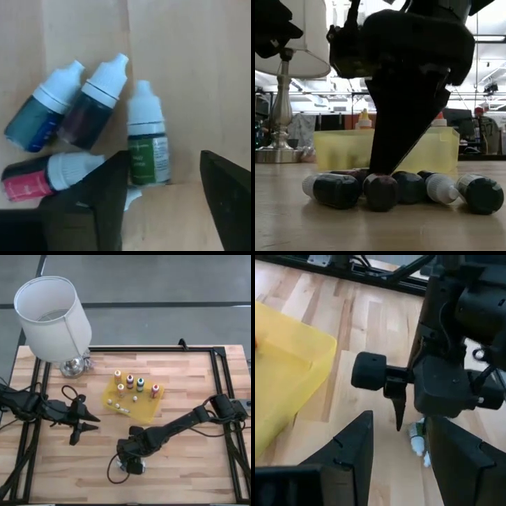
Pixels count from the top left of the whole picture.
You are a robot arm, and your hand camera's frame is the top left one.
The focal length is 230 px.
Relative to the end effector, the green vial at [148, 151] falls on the left.
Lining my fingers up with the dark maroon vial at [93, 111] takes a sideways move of 3 centimeters left.
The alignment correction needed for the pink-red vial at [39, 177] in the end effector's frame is 6 centimeters left and 0 centimeters down.
